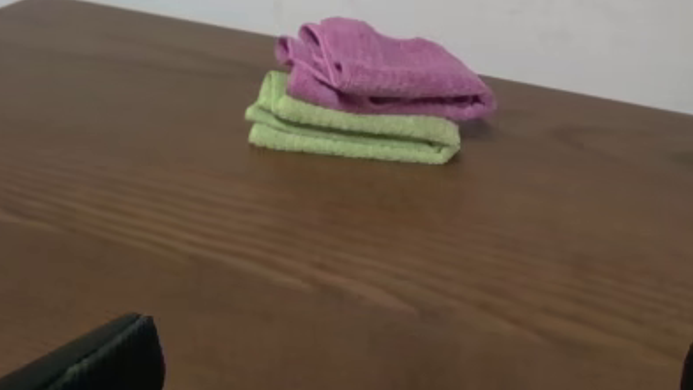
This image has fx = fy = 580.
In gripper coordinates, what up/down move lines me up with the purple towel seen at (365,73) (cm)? Down: 6.5 cm.
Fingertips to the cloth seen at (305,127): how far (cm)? ~35.6 cm.
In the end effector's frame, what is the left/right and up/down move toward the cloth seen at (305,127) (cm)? Left: 8.7 cm, then down: 10.8 cm.
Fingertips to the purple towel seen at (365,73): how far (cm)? ~33.9 cm.
